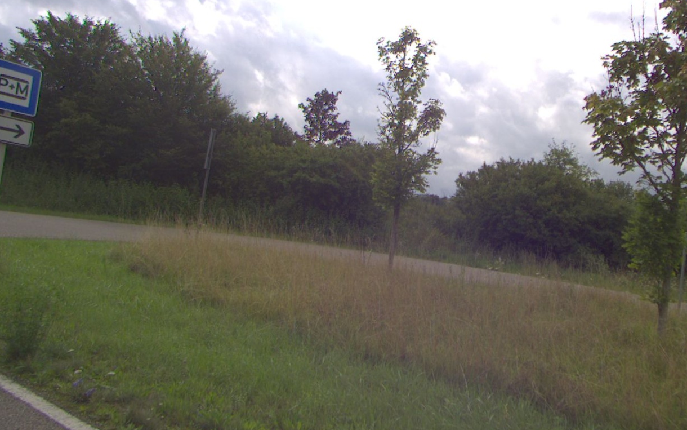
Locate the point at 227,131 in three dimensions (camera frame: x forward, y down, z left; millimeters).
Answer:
(28388, -3935, 5534)

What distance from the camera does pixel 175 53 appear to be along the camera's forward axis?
25618 millimetres

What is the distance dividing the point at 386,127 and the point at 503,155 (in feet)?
59.9

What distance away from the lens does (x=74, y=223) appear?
17.9 m

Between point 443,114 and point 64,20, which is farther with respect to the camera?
point 64,20

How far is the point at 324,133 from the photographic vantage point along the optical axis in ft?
113

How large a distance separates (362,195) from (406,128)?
44.2 ft

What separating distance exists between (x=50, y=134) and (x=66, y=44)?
14.5ft

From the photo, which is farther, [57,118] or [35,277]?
[57,118]

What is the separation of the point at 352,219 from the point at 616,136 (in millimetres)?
18945

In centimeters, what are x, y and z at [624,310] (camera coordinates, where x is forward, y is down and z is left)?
(937, 166, -502)

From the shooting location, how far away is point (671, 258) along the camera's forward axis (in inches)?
294

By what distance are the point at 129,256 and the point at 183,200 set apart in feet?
48.7

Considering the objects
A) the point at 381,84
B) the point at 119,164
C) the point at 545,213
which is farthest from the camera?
the point at 119,164

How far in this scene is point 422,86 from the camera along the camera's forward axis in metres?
13.0

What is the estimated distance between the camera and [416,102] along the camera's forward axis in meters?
12.5

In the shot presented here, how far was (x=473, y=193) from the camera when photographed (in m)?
26.4

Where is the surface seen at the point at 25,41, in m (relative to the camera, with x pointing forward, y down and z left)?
(26.83, -7.38, 13.83)

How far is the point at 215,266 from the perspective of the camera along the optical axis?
8.88 m

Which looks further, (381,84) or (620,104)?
(381,84)

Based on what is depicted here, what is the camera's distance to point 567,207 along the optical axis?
26196 millimetres

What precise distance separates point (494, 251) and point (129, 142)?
55.2 ft

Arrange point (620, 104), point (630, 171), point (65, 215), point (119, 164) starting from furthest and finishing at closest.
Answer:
point (119, 164)
point (65, 215)
point (630, 171)
point (620, 104)
